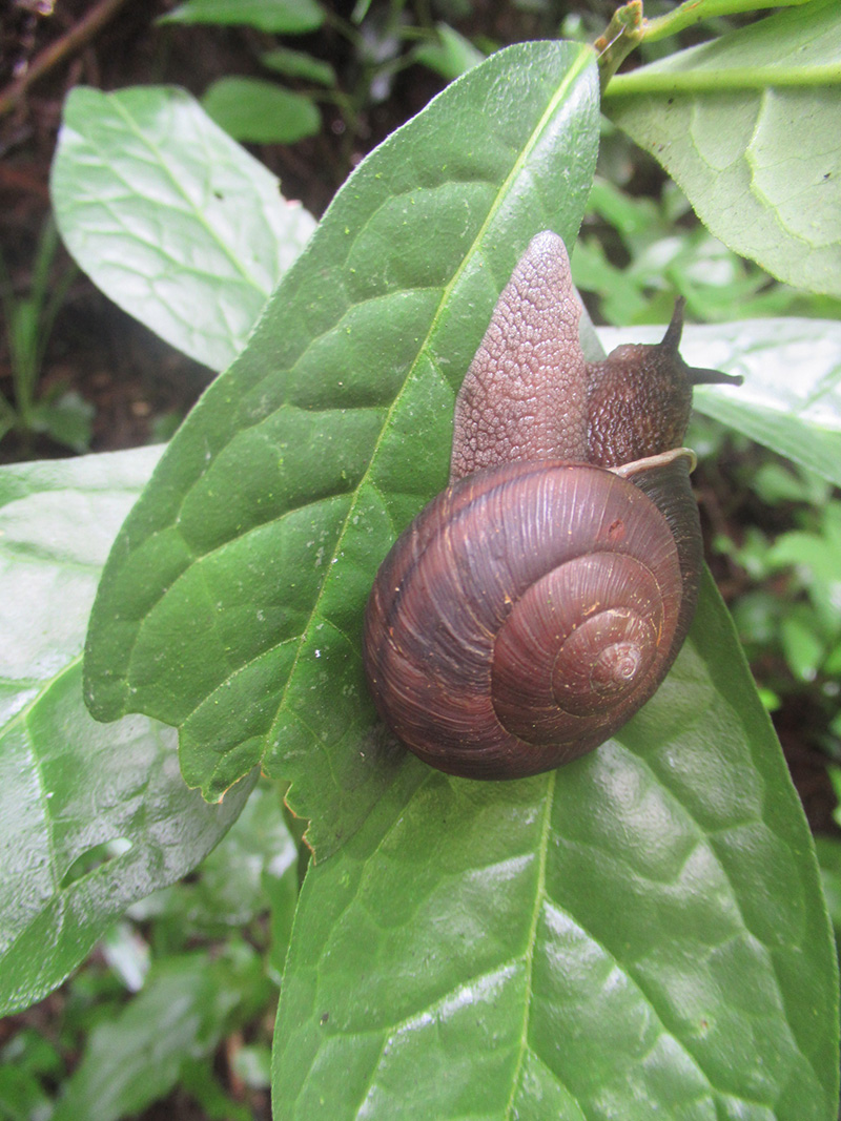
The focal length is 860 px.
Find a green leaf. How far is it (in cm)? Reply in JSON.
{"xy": [333, 447], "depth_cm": 9.8}
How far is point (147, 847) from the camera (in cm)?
11.2
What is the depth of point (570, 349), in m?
0.124
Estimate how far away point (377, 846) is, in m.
0.114
